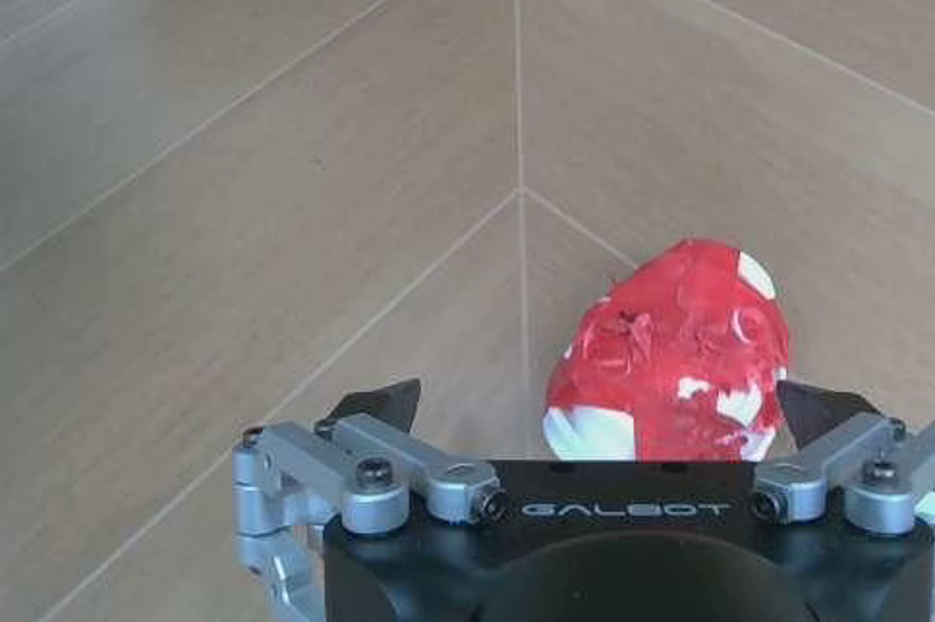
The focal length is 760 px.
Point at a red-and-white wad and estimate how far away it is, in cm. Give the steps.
Pixel: (669, 369)
Endpoints: (569, 349), (789, 351)
Apparent span = √((789 − 569)² + (351 − 349)²) = 220 px
True span ≈ 7.0 cm
Distance = focal length × true span / apparent span = 760 × 7.0 / 220 = 24.2 cm
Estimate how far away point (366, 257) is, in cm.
30.3
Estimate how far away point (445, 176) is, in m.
0.324
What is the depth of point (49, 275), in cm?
30.9
